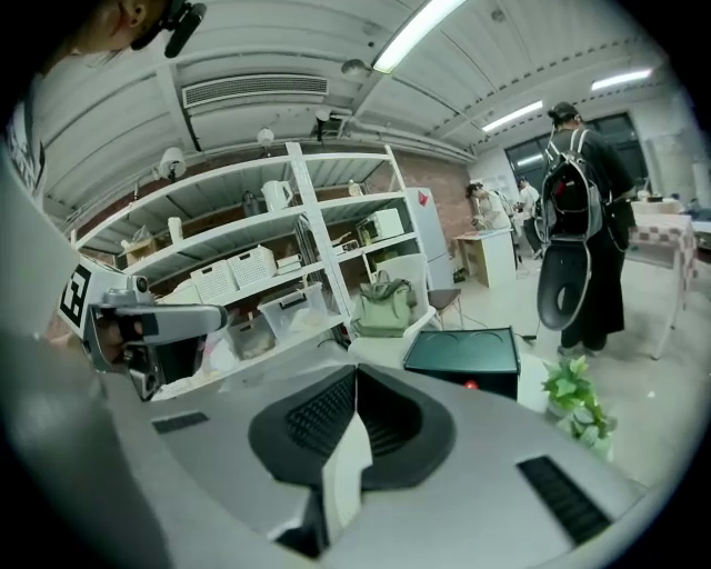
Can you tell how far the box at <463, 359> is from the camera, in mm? I'd say 297 millimeters.
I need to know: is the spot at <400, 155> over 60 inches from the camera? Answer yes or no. yes
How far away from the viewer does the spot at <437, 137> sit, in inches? The depth is 95.1 inches.
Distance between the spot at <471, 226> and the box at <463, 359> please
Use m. About 4.124 meters apart.
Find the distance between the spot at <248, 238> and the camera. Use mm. That's 1214 millimeters.
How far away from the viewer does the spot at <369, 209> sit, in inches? It's 69.7 inches away.
